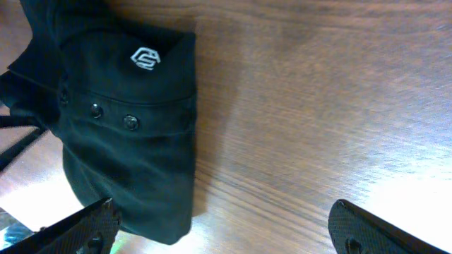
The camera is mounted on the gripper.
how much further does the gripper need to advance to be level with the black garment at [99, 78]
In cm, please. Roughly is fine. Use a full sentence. To be level with the black garment at [99, 78], the gripper must still advance 10 cm.
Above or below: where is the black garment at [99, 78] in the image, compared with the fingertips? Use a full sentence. In the image, the black garment at [99, 78] is above the fingertips.
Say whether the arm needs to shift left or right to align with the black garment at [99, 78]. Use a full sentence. The black garment at [99, 78] lies to the gripper's left.
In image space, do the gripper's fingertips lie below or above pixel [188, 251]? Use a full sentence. In the image, the gripper's fingertips are above pixel [188, 251].
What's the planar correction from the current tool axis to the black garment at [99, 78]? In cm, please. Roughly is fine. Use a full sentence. Aligning the claw with the black garment at [99, 78] in the tool frame takes 10 cm left and 3 cm up.
